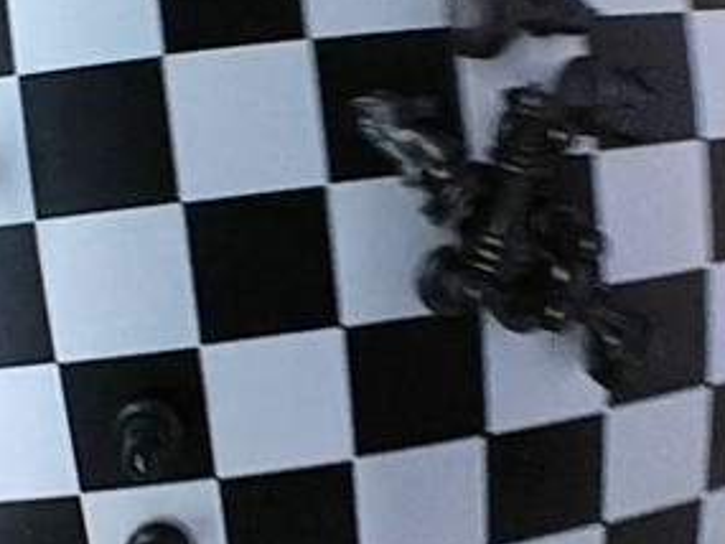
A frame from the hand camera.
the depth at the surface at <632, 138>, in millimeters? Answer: 199 mm.
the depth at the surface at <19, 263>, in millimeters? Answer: 174 mm.
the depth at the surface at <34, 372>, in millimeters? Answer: 178 mm.
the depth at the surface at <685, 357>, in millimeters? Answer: 213 mm.
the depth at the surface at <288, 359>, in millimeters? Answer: 190 mm.
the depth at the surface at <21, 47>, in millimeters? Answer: 167 mm.
